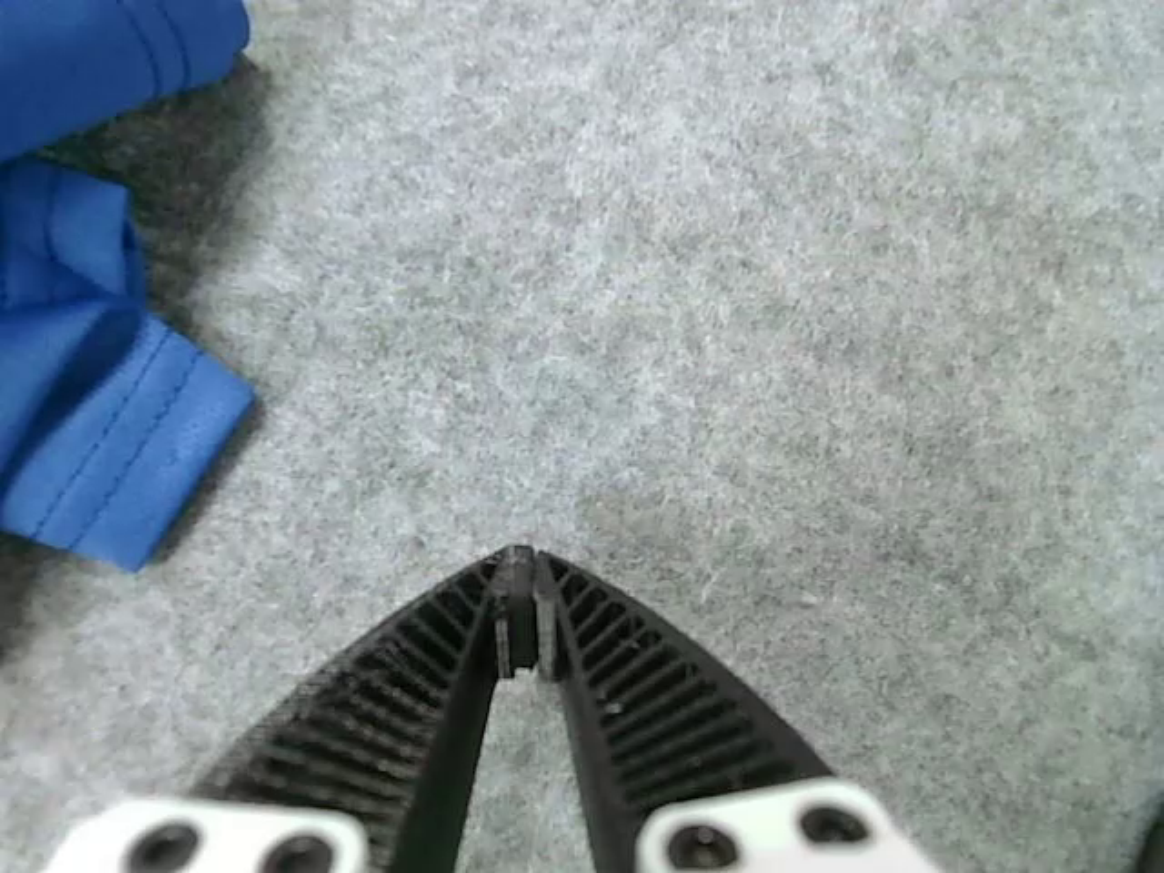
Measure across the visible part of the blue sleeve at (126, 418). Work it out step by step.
Physical size ≈ 5.9 cm
Edge pixels: (126, 195), (126, 566)
Size in pixels = 566 − 195 = 371 px
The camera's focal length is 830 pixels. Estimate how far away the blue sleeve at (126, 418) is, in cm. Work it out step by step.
Depth = focal length × physical size / size in pixels = 830 × 5.9 / 371 = 13.2 cm
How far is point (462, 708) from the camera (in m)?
0.101
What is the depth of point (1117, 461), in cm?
16.3
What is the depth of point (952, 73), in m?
0.166
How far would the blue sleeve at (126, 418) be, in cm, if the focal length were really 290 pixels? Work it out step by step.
Depth = focal length × physical size / size in pixels = 290 × 5.9 / 371 = 4.6 cm
